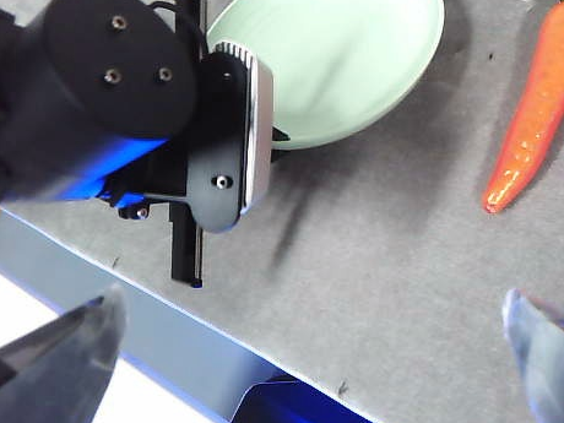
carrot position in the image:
column 543, row 103
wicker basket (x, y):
Can't see any wicker basket
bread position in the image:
No bread visible
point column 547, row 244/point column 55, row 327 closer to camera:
Point column 55, row 327
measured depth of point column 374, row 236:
37.2 centimeters
